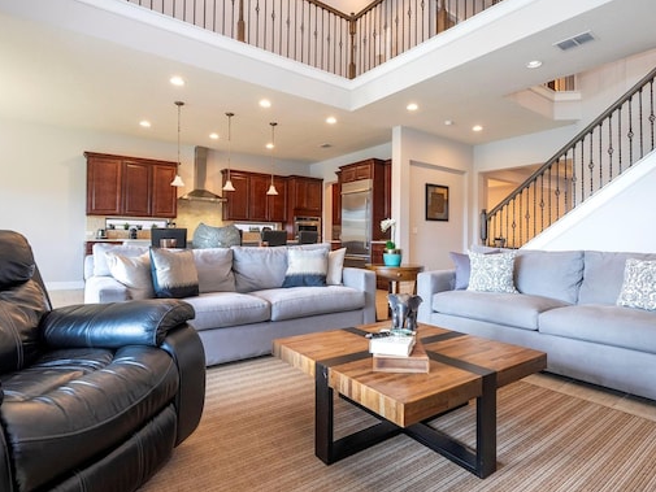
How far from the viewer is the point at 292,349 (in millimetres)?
1810

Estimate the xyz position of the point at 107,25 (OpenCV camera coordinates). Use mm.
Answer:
(-2014, -2027, 3465)

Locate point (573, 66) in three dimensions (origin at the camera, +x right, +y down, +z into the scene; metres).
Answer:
(2.62, -1.91, 3.82)

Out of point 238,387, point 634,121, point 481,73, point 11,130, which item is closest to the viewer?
point 238,387

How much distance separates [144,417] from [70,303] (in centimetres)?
467

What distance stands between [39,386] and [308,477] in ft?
3.39

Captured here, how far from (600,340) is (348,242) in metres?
5.12

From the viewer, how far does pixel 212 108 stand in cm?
527

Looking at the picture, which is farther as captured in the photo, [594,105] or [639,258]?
[594,105]

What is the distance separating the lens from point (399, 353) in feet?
5.05

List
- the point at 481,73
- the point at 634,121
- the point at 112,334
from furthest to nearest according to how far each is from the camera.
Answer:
the point at 634,121, the point at 481,73, the point at 112,334

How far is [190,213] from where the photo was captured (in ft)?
25.4

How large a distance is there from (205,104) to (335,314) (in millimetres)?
3542

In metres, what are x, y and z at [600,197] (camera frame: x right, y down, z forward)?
(2.92, -0.51, 3.85)

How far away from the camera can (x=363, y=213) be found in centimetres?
684

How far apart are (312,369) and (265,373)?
1.16 m

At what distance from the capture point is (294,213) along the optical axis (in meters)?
8.52

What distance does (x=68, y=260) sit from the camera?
6.63 metres

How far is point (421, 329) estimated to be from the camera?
2.20 meters

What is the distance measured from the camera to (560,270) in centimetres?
306

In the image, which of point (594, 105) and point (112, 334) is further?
point (594, 105)

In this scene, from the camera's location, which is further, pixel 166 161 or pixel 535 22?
pixel 166 161

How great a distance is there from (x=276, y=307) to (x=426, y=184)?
4.23 metres
